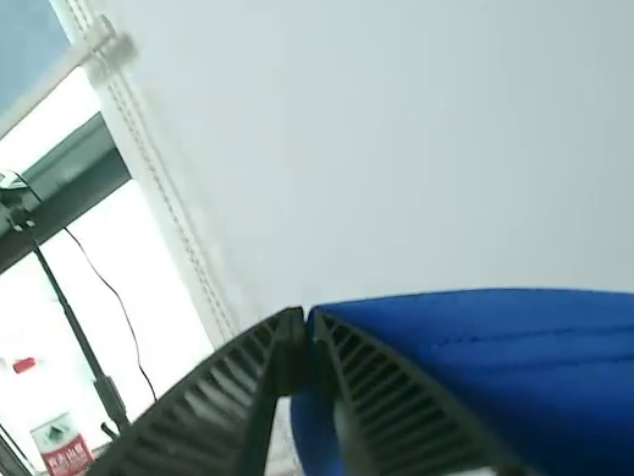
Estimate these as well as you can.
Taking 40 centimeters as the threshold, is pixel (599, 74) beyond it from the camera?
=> Yep.
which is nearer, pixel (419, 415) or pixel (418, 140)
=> Pixel (419, 415), it seems.
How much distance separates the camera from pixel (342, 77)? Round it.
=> I'd say 55 centimeters.
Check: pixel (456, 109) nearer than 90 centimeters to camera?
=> Yep.
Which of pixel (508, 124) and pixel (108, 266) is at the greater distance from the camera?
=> Pixel (108, 266) is further away.
